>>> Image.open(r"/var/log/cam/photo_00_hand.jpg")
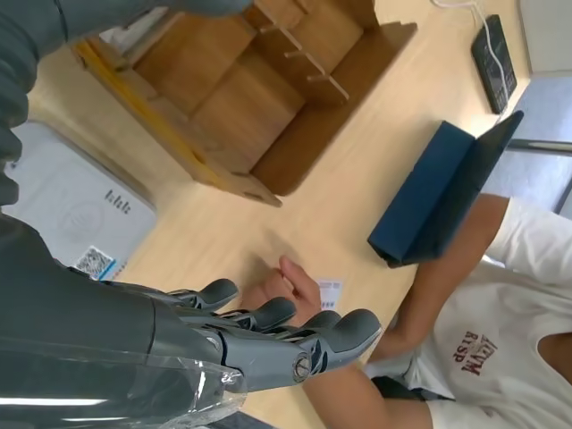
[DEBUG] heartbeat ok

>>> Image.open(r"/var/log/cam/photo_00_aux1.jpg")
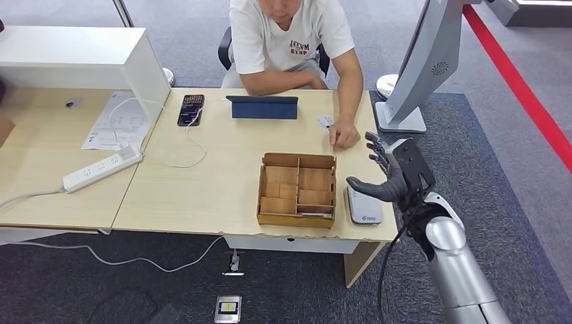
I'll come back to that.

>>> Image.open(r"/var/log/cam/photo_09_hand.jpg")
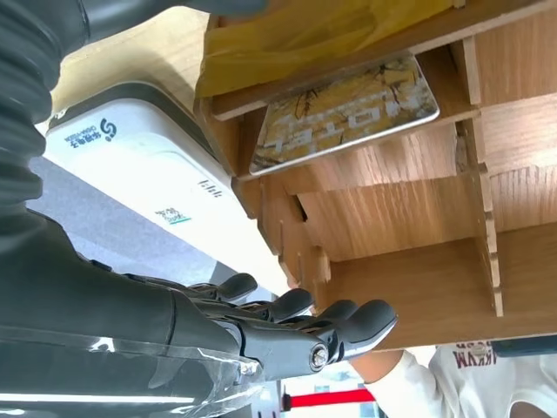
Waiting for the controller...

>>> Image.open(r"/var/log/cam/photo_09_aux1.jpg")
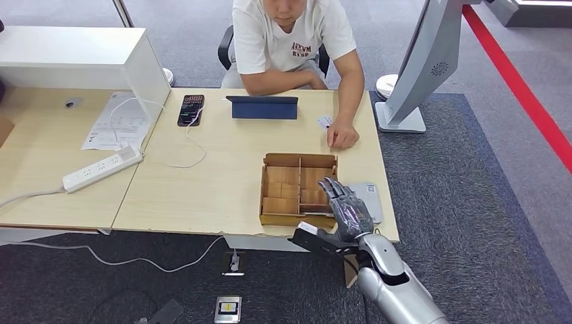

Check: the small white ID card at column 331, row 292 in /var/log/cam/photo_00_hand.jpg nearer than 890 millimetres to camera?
yes

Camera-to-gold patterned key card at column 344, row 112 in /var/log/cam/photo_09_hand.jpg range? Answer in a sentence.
The distance between the lens and the gold patterned key card at column 344, row 112 in /var/log/cam/photo_09_hand.jpg is 112 millimetres.

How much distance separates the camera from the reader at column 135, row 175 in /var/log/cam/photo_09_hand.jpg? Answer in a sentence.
The camera sees the reader at column 135, row 175 in /var/log/cam/photo_09_hand.jpg at a depth of 257 millimetres.

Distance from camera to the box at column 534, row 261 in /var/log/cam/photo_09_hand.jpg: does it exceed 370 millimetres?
no

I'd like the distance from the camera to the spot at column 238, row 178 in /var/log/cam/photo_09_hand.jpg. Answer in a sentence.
The z-distance from the camera to the spot at column 238, row 178 in /var/log/cam/photo_09_hand.jpg is 159 millimetres.

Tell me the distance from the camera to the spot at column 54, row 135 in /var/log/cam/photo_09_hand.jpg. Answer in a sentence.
The spot at column 54, row 135 in /var/log/cam/photo_09_hand.jpg has a depth from the camera of 233 millimetres.

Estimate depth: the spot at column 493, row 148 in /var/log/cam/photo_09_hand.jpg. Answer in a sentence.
As far as I can tell, the spot at column 493, row 148 in /var/log/cam/photo_09_hand.jpg is 172 millimetres from the camera.

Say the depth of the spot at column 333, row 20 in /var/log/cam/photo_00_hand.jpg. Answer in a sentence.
Along the camera's viewing axis, the spot at column 333, row 20 in /var/log/cam/photo_00_hand.jpg is 356 millimetres out.

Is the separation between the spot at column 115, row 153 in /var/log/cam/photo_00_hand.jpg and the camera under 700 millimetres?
yes

